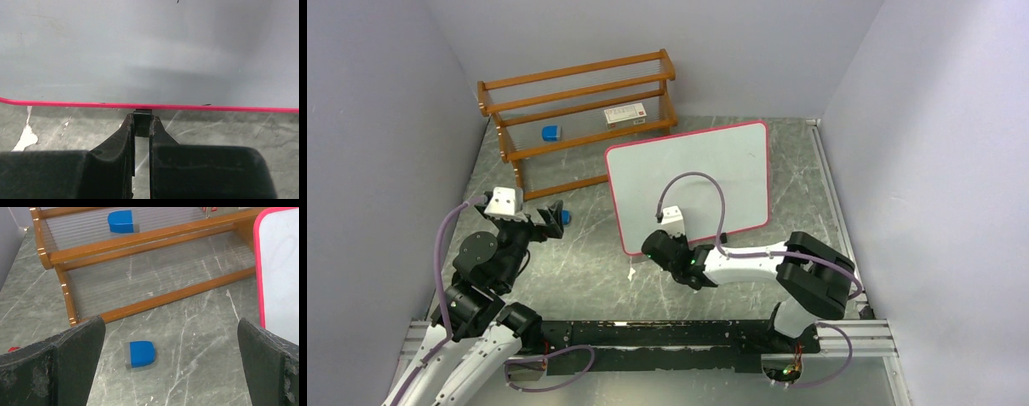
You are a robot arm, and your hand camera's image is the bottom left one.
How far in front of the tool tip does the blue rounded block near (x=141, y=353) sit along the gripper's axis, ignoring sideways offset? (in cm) 9.2 cm
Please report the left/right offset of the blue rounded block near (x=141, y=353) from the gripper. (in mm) 63 mm left
